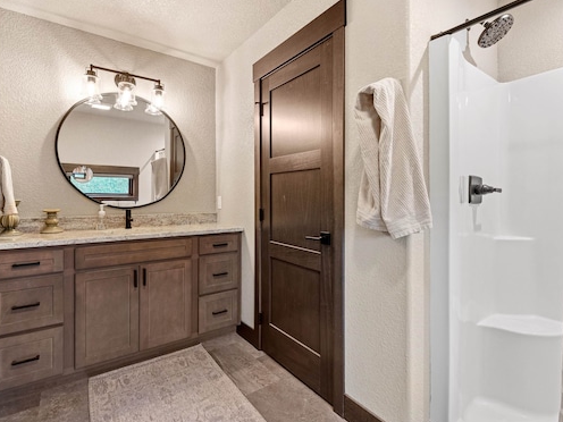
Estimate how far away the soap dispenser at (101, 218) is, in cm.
252.6
